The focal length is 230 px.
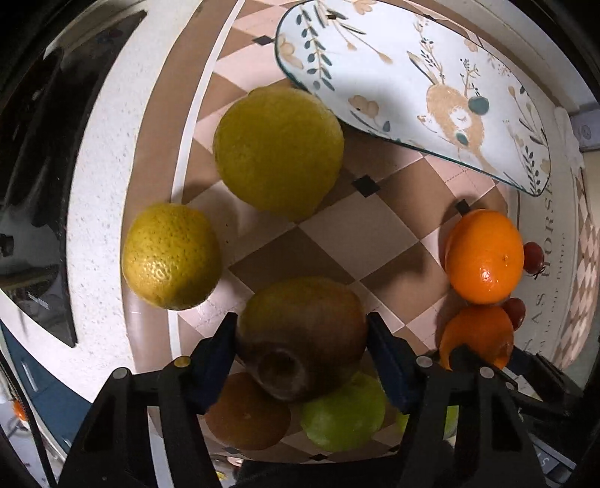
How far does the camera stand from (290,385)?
0.292ft

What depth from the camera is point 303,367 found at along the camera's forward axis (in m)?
0.085

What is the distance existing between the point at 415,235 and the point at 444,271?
0.031 m

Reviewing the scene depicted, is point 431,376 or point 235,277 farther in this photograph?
point 235,277

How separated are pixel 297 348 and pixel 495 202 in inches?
5.96

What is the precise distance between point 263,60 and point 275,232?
10.0cm

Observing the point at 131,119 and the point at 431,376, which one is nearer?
the point at 431,376

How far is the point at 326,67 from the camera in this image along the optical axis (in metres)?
0.092

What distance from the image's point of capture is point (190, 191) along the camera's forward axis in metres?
0.101

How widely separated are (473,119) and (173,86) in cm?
18.8

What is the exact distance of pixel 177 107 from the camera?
0.095 meters

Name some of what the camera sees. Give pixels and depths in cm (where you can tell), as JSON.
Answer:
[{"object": "green lime", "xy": [343, 413]}, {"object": "checked tablecloth", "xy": [356, 225], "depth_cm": 10.6}, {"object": "brown kiwi", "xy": [304, 334], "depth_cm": 8.5}]

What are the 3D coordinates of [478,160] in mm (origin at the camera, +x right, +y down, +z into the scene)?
(109, -58, 102)

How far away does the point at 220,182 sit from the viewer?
0.103 m

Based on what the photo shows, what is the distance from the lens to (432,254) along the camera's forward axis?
0.111m

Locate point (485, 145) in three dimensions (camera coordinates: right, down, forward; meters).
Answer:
(0.119, -0.071, 0.101)

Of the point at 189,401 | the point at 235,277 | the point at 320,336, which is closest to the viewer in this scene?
the point at 189,401

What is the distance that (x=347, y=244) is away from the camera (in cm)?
10.7
